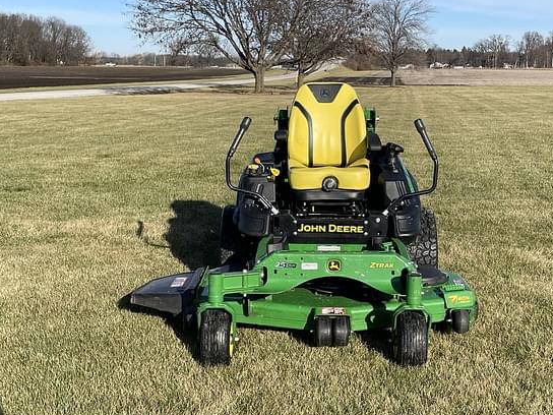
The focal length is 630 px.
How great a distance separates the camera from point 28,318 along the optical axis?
431 cm

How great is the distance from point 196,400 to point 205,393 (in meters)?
0.08

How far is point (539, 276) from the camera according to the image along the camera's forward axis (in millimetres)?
5128

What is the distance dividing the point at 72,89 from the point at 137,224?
36.7 m

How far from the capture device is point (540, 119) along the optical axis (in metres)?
19.8

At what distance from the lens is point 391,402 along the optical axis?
318 centimetres

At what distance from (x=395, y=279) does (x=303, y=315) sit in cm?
59

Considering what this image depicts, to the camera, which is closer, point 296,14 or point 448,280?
point 448,280

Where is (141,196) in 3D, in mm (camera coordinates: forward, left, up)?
(8512, 1813, 143)

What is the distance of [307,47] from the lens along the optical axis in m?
36.6

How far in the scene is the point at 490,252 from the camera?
5798 mm

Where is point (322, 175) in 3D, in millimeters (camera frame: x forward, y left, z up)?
(4283, -315, 218)

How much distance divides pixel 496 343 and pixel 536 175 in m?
6.83

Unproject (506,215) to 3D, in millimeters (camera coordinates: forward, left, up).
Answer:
(7288, -2688, -89)

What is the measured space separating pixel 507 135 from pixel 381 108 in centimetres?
1143

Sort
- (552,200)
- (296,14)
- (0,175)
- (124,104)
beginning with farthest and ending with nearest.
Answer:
(296,14)
(124,104)
(0,175)
(552,200)

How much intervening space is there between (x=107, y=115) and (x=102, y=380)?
1952 cm

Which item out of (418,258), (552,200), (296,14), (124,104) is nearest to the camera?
(418,258)

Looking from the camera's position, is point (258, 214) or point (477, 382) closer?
point (477, 382)

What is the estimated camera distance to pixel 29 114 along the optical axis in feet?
71.5

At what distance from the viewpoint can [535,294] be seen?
15.4ft

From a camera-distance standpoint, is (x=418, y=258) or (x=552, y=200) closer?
(x=418, y=258)

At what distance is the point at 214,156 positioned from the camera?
12.5m
